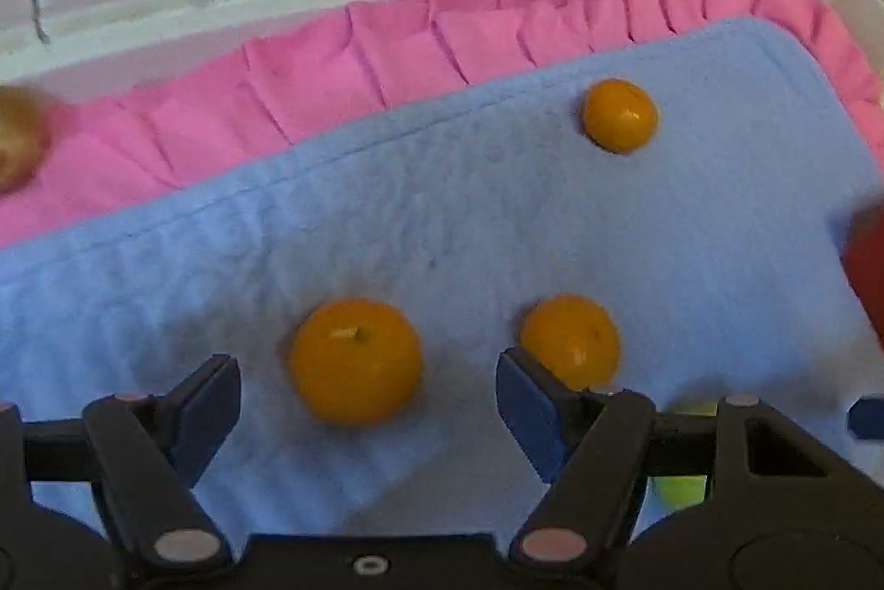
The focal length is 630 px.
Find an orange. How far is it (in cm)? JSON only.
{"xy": [355, 359], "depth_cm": 17.5}
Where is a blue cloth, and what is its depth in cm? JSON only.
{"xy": [32, 340], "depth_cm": 17.6}
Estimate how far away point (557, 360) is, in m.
0.198
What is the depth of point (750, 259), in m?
0.280
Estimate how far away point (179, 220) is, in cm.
21.4
